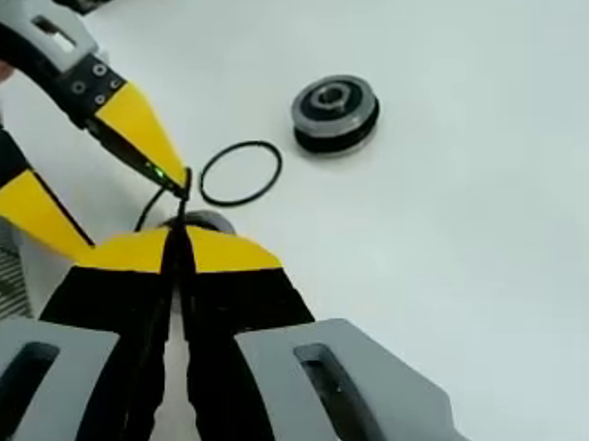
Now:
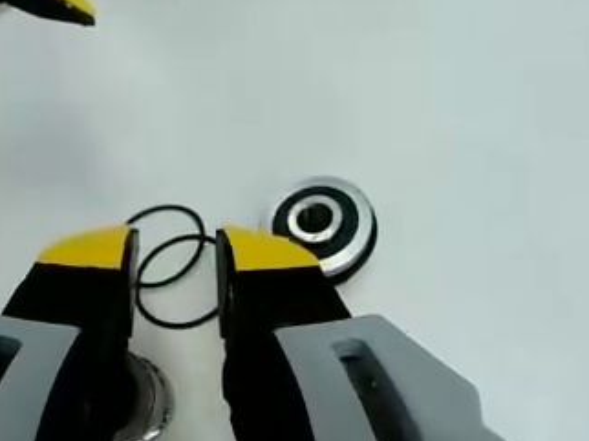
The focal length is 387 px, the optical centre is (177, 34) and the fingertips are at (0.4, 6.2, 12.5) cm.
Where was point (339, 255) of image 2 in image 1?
[350, 116]
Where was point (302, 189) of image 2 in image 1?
[318, 85]
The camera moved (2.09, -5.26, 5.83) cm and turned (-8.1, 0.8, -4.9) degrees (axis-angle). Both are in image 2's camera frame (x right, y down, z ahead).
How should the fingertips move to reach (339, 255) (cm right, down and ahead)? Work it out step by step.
Same point in image 1: (350, 116)
Lens distortion: too large to triangulate
Estimated depth: about 10.4 cm
Right of the camera: about 5.3 cm
Down from the camera: about 7.2 cm
From the fingertips = (right, down, depth) - fingertips = (5.3, 7.2, 10.4) - (0.4, 6.2, 12.5) = (4.9, 1.0, -2.1) cm
Would the fingertips close on that exact spot? maybe
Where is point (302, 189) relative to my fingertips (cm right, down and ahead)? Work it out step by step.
Same point in image 1: (318, 85)
Lens distortion: large, but it has little effect on this depth
With the camera's turn undone = (318, 85) rotated by (8.1, -0.8, 4.9) degrees = (308, 41)
Shift in y = 41 - 189 = -148 px
Pixels from centre = 41 - 34 = 7 px
Depth = (focal length * move down - pixels from centre * move ahead) / shift = (387 * (-5.26) - 7 * 5.83) / (-148) = (-2035.62 - 40.81) / (-148) = -2076.43 / (-148) = 14.0 cm
Right of the camera: about 5.0 cm
Down from the camera: about 6.2 cm
From the fingertips = (right, down, depth) - fingertips = (5.0, 6.2, 14.0) - (0.4, 6.2, 12.5) = (4.6, 0.0, 1.5) cm
Would the fingertips close on that exact spot? no
